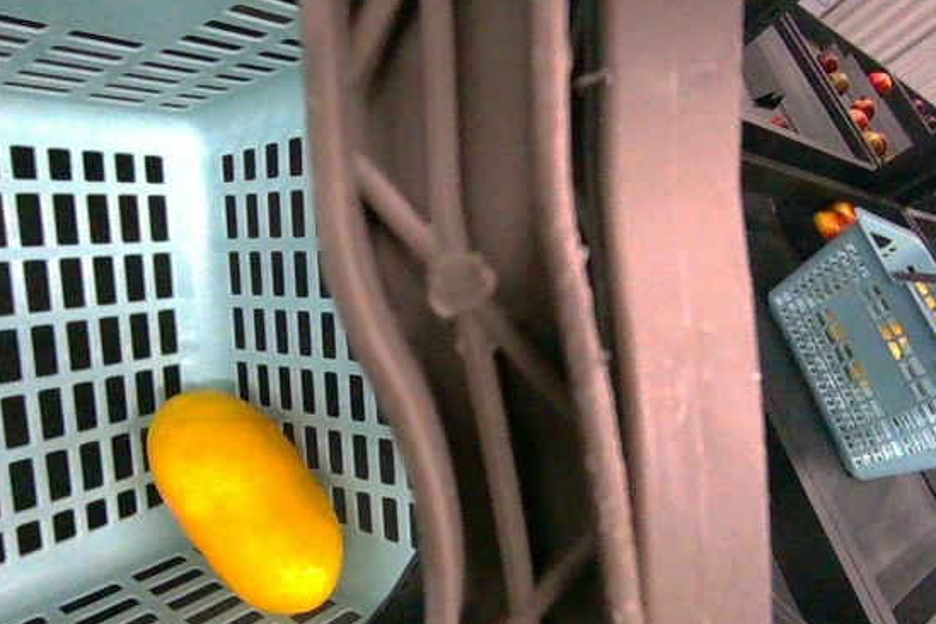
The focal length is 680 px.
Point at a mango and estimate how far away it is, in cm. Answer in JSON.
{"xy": [244, 502], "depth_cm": 27.2}
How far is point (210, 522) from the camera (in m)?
0.267
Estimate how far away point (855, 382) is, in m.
1.090
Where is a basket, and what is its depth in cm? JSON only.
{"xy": [43, 237], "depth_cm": 27.9}
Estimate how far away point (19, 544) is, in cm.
27.6
